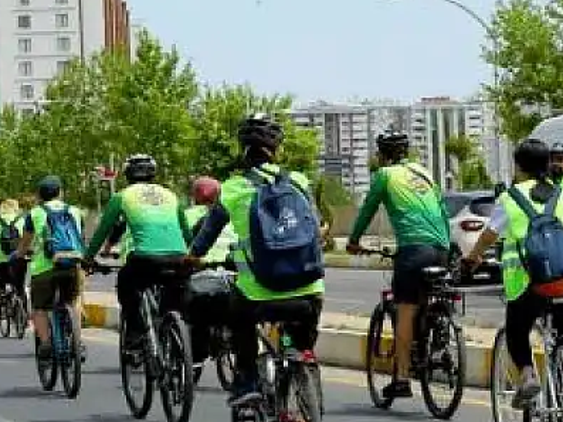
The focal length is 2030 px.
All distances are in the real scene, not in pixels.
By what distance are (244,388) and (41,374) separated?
23.0 feet

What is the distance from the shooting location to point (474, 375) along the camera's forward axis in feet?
52.7

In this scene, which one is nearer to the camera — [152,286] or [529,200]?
[529,200]

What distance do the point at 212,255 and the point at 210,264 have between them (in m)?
0.50

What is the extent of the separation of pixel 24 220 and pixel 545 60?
41650 mm

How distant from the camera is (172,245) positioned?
1435cm

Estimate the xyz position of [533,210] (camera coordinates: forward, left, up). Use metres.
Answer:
(10.84, -1.35, 0.00)

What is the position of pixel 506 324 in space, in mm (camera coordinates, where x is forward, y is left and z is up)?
(10854, -1205, -610)

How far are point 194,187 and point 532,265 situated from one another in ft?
17.6

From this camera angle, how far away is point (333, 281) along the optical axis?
3898cm

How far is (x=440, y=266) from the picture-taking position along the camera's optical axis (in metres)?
13.5

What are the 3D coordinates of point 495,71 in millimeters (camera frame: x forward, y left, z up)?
(62996, -6663, 4346)

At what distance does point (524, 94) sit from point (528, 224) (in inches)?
2044

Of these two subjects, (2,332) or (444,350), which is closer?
(444,350)

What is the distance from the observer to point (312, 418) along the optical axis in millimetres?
9160

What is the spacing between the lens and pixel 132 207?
1440 centimetres

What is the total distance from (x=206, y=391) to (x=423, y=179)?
3.70 meters

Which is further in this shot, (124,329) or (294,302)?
(124,329)

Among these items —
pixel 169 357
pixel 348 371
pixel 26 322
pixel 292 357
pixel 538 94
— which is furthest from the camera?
pixel 538 94

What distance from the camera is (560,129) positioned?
2949 centimetres

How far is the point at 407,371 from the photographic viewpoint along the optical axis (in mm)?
13711

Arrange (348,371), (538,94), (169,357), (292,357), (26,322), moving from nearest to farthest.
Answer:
1. (292,357)
2. (169,357)
3. (348,371)
4. (26,322)
5. (538,94)

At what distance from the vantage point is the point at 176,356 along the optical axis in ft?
42.9
